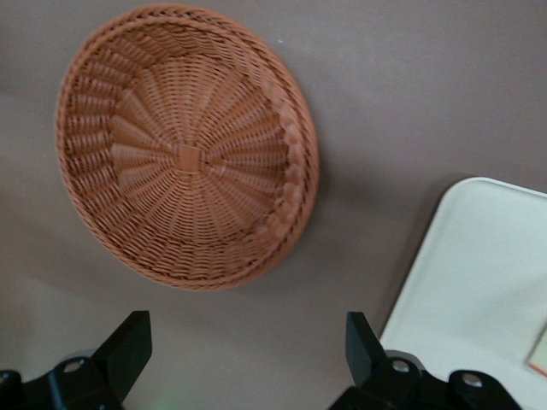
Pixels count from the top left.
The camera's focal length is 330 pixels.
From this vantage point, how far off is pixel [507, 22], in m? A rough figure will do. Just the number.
0.29
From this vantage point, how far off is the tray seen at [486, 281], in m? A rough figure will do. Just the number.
0.36
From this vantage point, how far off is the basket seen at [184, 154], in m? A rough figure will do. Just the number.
0.38
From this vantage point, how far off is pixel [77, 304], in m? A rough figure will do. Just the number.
0.51
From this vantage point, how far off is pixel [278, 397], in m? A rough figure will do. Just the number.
0.47
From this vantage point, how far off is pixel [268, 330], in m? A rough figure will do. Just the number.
0.44
